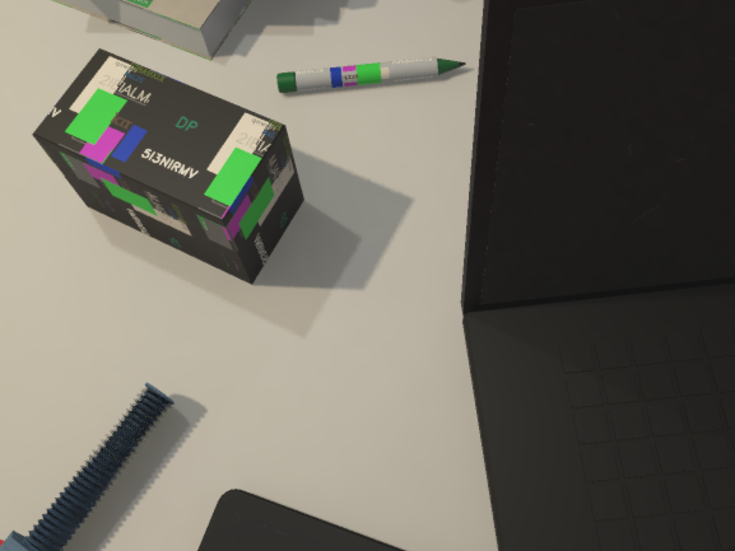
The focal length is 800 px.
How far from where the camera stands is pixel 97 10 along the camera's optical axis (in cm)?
55.7

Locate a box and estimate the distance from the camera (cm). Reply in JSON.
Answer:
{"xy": [175, 163], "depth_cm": 41.3}

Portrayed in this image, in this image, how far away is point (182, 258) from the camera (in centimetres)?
48.1

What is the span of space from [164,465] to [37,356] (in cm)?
10.2

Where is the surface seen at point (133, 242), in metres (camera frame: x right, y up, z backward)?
(-0.143, 0.020, -0.488)

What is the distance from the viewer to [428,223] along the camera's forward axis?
1.583 ft

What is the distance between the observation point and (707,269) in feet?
1.400

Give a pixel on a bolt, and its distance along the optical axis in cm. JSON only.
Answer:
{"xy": [75, 504], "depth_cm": 40.1}

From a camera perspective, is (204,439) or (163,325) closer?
(204,439)

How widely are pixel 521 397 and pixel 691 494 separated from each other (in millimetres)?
93

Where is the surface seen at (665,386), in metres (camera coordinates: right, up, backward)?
(0.155, -0.058, -0.422)

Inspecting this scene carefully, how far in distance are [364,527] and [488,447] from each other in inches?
2.98

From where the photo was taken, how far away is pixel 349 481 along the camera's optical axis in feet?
1.388

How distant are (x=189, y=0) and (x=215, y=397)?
260mm

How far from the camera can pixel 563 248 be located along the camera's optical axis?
0.396 m

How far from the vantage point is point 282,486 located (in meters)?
0.424

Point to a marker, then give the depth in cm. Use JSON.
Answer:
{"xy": [364, 74], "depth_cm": 51.5}

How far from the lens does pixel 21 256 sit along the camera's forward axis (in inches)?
19.20
